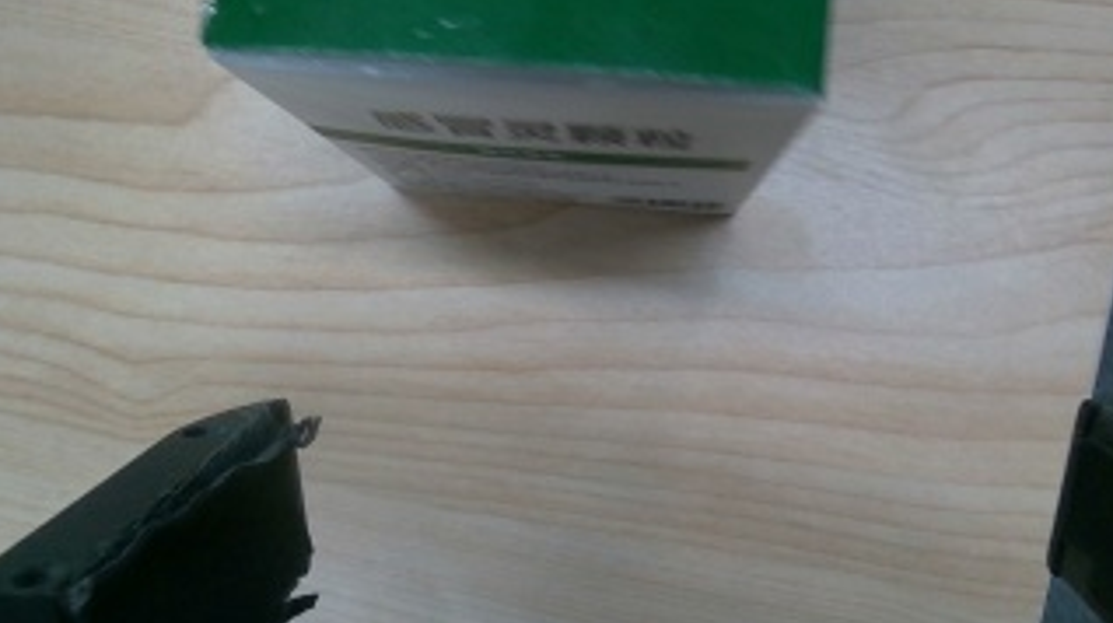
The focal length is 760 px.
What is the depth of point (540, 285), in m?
0.166
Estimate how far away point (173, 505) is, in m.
0.065
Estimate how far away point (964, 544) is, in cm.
16.6
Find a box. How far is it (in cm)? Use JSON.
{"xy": [523, 68], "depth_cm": 8.7}
